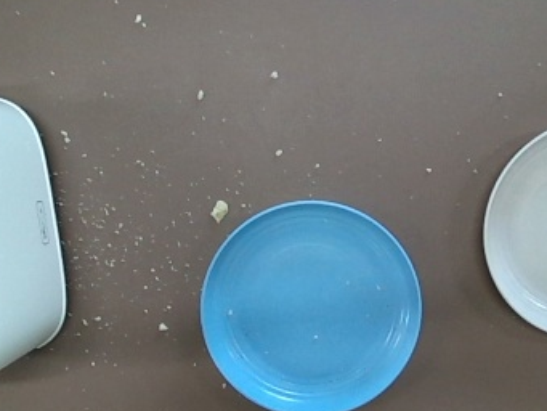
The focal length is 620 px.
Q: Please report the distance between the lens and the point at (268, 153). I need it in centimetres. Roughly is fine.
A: Roughly 57 cm.
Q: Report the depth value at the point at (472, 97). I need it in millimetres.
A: Roughly 557 mm.
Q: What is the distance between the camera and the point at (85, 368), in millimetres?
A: Roughly 583 mm.
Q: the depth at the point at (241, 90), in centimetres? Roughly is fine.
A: Roughly 57 cm.
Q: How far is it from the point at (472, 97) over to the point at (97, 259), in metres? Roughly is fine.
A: Roughly 0.37 m.
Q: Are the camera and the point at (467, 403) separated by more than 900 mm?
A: Nope.
